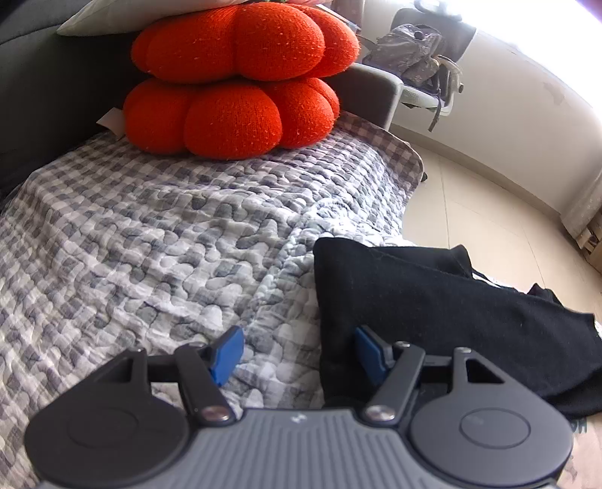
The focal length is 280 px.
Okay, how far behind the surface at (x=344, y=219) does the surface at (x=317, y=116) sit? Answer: Roughly 62 mm
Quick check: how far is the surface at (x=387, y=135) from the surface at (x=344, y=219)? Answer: Roughly 336 mm
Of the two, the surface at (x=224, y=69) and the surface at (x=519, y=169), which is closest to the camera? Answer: The surface at (x=224, y=69)
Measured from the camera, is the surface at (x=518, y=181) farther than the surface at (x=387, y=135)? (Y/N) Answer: Y
